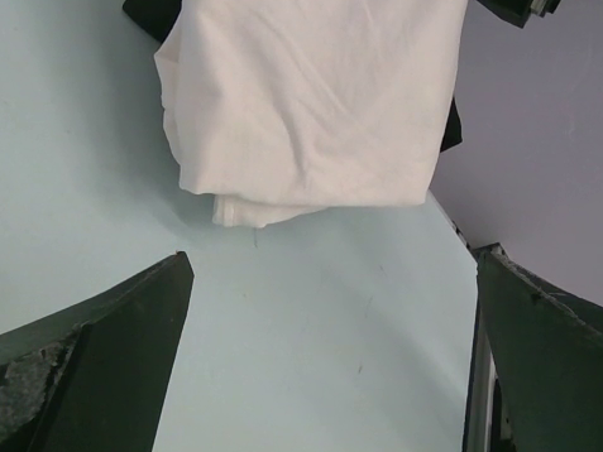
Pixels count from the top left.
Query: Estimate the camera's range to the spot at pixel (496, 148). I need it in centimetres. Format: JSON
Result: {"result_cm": 62.0}
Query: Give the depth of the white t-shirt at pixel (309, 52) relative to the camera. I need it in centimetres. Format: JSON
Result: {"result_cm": 28.1}
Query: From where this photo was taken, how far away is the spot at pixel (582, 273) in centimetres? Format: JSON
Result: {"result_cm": 70.0}
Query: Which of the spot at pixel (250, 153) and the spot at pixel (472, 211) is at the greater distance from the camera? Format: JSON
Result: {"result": "spot at pixel (472, 211)"}
